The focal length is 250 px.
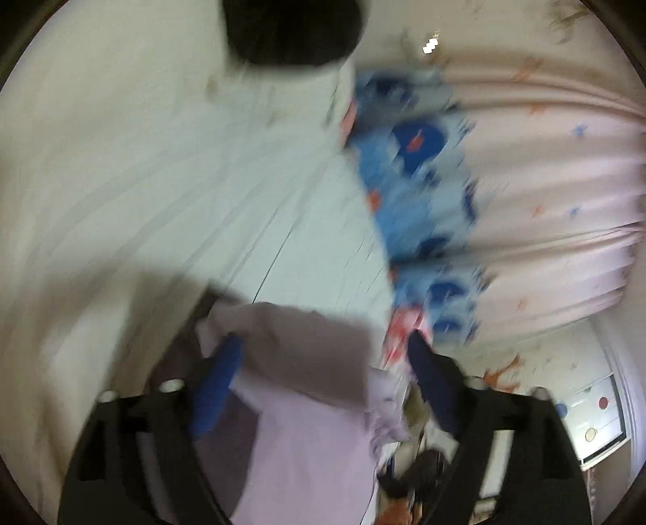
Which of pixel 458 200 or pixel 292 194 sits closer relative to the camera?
pixel 292 194

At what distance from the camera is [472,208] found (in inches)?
37.50

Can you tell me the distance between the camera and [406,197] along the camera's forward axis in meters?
0.968

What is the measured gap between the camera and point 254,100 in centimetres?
35.2

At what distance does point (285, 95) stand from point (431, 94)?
2.033ft

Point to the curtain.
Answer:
[544, 161]

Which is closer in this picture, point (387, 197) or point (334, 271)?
point (334, 271)

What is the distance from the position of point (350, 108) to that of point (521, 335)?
6.169 feet

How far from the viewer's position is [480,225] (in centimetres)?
100.7

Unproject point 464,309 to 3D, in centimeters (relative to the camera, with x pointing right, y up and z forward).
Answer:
(83.8, -21.7, 128.8)

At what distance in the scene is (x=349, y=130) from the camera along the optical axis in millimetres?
778

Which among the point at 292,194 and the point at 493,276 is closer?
the point at 292,194

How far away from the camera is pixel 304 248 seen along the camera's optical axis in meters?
0.473

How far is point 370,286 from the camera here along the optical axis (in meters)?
0.843

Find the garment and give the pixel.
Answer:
[306, 404]

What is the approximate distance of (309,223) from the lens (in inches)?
20.11

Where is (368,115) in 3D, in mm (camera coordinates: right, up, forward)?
(172, 602, 802)

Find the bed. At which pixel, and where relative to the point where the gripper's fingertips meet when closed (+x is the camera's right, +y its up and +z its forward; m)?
[120, 181], offset (-0.168, 0.110, 0.013)

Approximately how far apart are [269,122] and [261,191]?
0.165m

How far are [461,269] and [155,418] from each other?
4.099ft
